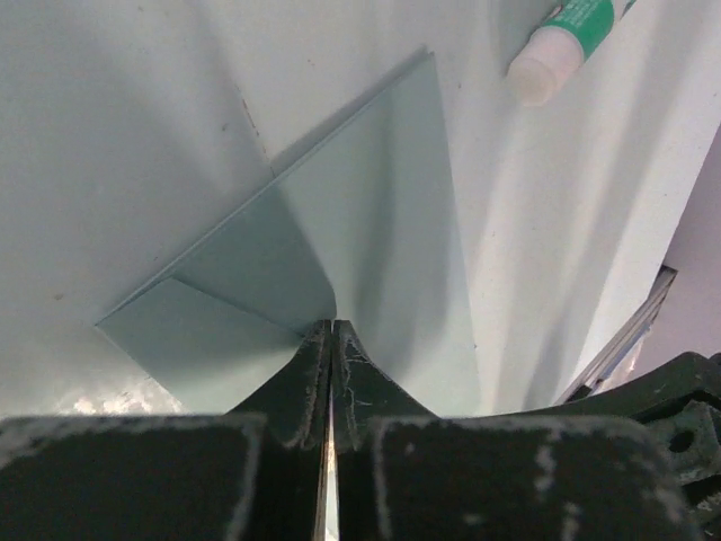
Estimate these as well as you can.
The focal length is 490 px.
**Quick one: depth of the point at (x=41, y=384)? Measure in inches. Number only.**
3.8

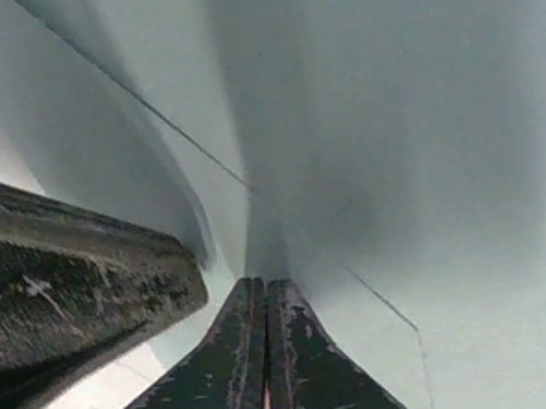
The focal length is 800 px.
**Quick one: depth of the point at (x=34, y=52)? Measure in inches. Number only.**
5.8

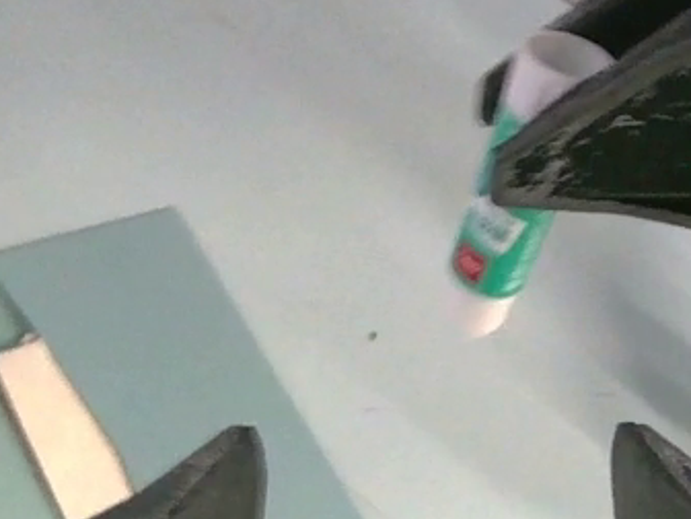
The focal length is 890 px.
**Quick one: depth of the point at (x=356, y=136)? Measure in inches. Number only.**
21.0

